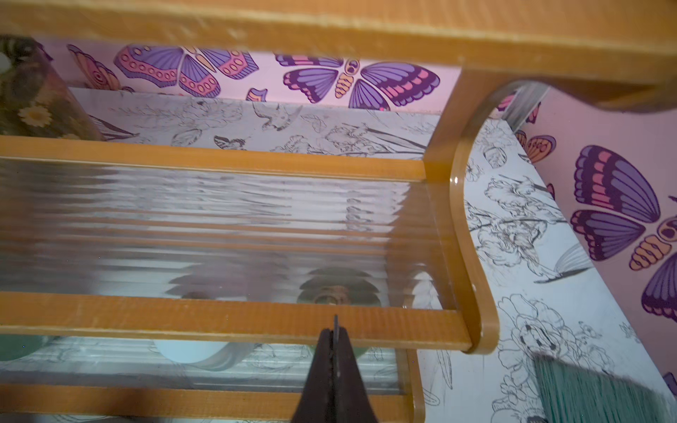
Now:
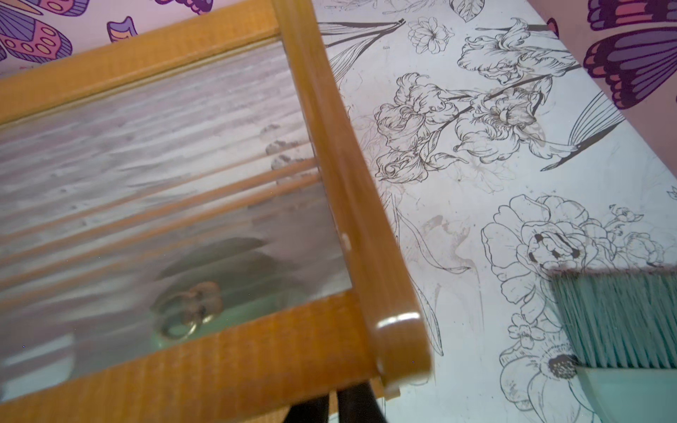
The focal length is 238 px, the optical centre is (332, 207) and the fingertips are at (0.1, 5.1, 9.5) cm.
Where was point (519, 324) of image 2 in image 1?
[508, 384]
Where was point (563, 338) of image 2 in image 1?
[539, 404]
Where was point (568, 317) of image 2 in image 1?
[544, 389]
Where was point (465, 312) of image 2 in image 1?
[471, 363]
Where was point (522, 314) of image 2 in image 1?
[511, 377]
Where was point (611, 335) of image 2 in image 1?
[572, 410]
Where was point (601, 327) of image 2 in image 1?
[566, 402]
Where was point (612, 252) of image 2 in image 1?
[578, 354]
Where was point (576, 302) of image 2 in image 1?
[550, 380]
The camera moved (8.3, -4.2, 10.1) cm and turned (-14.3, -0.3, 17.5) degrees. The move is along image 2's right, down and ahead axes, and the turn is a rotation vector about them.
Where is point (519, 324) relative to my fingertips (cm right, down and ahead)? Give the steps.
In image 1: (508, 384)
Lens distortion: small, but non-square pixels can throw off triangulation
Depth by eye ≈ 19.1 cm
Right of the camera ≈ 15.1 cm
Down from the camera ≈ 8.8 cm
From the fingertips = (right, down, depth) - fingertips = (15.1, 8.8, 19.1) - (0.1, 5.1, 9.5) = (15.0, 3.7, 9.6) cm
Between the fingers? no
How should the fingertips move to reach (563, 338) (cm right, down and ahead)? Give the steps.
In image 1: (539, 404)
Lens distortion: small, but non-square pixels can throw off triangulation
Depth by eye ≈ 18.5 cm
Right of the camera ≈ 18.0 cm
Down from the camera ≈ 9.5 cm
From the fingertips = (right, down, depth) - fingertips = (18.0, 9.5, 18.5) - (0.1, 5.1, 9.5) = (17.9, 4.4, 9.0) cm
Between the fingers? no
